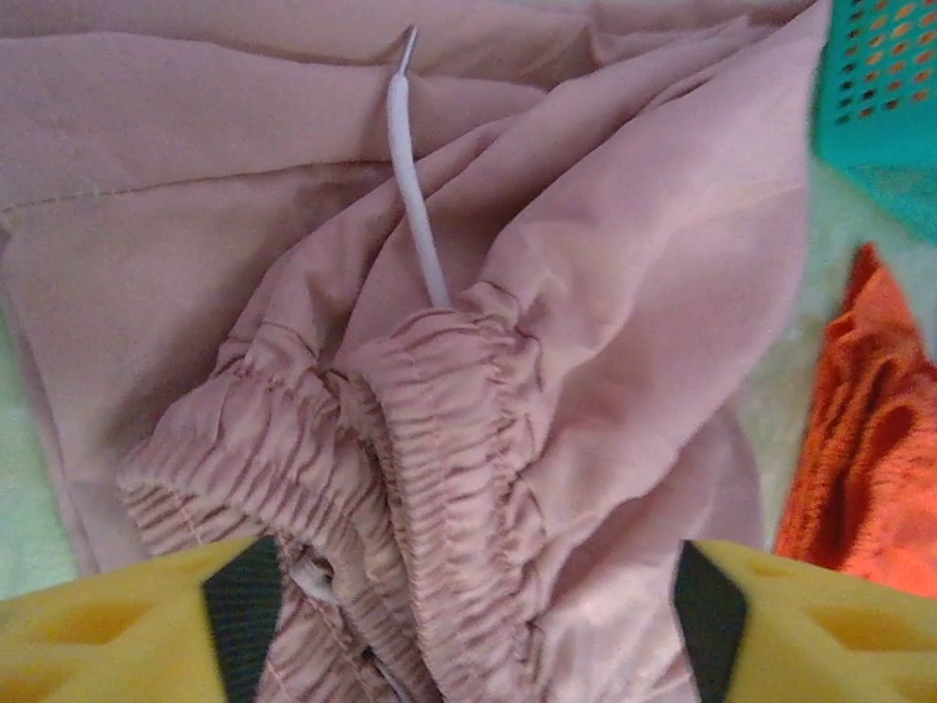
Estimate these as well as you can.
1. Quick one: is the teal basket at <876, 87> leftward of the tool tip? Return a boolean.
False
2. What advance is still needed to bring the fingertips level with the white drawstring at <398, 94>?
4.8 inches
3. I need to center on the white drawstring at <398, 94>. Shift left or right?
Left
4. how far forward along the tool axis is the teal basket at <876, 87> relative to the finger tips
11.8 inches
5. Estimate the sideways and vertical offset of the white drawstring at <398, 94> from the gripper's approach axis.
Left by 1.0 inches; up by 2.2 inches
